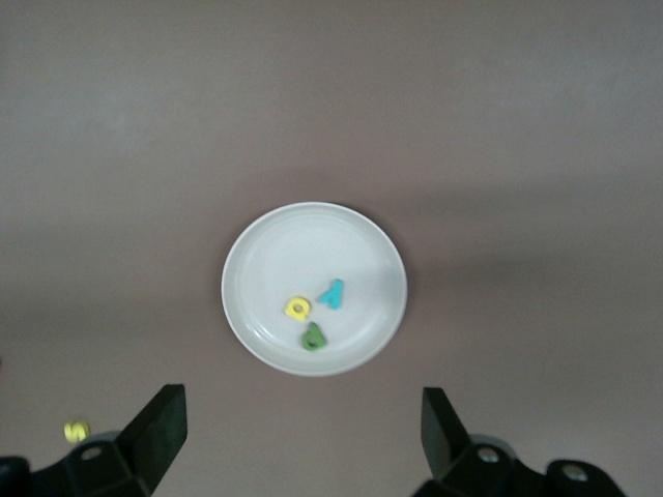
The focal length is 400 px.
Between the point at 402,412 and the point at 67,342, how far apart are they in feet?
1.35

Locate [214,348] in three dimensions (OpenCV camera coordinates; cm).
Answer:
(-14.1, 11.6, 47.3)

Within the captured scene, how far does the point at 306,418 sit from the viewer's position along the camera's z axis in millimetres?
500

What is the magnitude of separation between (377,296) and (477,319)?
0.409ft

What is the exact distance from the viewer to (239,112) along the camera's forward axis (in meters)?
0.41

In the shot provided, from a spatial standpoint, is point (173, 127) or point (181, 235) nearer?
point (173, 127)

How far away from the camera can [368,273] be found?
445 mm

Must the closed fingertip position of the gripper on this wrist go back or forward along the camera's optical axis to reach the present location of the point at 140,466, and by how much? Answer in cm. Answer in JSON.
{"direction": "back", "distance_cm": 4.9}

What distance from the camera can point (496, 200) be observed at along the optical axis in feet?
1.43

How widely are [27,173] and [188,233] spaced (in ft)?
0.57

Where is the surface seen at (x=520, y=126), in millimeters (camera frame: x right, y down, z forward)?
(195, -129, 418)

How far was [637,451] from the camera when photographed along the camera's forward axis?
0.52 metres

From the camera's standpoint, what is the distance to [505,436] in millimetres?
512

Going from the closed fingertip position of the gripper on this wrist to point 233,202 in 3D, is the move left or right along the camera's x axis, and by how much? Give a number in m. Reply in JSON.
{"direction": "left", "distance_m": 0.097}

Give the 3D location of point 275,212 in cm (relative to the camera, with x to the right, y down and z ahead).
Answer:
(-6.0, -3.8, 40.5)

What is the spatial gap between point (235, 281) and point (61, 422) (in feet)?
0.98

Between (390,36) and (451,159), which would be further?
(451,159)

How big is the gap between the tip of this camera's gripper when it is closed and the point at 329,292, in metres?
0.28

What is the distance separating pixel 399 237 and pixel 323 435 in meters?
0.27

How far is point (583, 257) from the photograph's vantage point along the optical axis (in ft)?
1.49

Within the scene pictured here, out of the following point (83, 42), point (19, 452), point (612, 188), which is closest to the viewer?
point (83, 42)

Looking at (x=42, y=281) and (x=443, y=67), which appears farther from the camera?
(x=42, y=281)

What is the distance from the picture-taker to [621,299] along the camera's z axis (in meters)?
0.47

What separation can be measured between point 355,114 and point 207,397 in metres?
0.37

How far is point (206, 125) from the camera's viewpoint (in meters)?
0.41

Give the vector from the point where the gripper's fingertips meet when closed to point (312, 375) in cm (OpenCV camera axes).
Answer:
(-1.6, 9.2, 32.1)

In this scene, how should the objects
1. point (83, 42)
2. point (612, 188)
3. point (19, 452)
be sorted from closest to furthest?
point (83, 42), point (612, 188), point (19, 452)
